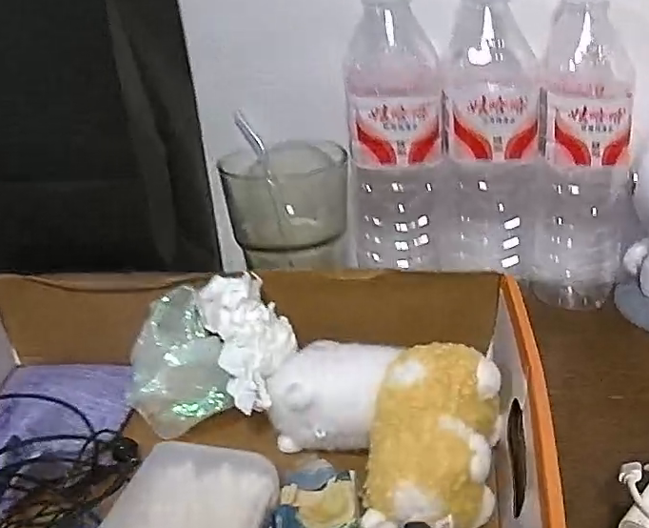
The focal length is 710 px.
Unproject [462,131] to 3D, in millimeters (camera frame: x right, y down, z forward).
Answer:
(87, -84, 436)

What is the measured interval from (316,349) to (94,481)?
134mm

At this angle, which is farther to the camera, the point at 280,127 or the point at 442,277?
the point at 280,127

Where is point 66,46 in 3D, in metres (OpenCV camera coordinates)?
(-0.144, -0.129, 0.375)

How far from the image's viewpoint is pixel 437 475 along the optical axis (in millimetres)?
282

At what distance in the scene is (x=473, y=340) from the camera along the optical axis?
1.321 ft

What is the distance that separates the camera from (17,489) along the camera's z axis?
1.036ft

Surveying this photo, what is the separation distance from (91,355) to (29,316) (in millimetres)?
49

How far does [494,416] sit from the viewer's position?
31.3 cm

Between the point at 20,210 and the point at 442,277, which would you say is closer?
the point at 442,277

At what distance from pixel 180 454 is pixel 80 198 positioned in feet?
0.625

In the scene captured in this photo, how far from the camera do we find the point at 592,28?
40.9 cm

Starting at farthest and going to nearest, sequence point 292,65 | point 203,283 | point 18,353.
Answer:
point 292,65
point 18,353
point 203,283

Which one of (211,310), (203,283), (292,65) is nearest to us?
(211,310)

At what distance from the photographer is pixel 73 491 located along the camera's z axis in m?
0.331

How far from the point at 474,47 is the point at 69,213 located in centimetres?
27.5

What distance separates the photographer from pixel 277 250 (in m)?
0.462

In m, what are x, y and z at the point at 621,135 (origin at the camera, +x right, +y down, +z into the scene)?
(0.189, -0.086, 0.420)

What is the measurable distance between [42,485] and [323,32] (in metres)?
0.338

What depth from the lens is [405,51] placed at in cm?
43.3

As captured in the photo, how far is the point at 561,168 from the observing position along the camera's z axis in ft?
1.432

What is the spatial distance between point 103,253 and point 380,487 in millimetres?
238

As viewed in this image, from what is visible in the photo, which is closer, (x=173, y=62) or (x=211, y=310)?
(x=211, y=310)
